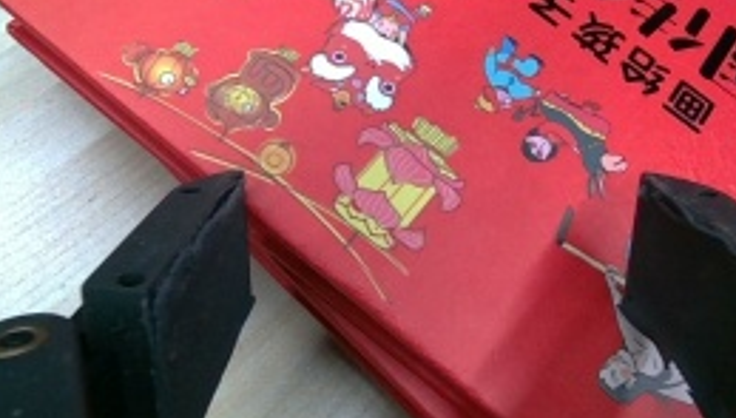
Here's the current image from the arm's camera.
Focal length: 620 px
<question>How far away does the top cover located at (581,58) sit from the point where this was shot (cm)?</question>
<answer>11.0cm</answer>
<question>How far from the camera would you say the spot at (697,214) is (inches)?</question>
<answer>3.0in</answer>
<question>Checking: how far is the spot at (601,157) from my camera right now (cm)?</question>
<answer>10.0cm</answer>
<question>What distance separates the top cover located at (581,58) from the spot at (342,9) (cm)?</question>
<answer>4.4cm</answer>
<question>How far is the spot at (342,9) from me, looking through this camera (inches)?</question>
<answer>4.1in</answer>
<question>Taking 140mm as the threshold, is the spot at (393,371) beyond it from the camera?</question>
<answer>no</answer>
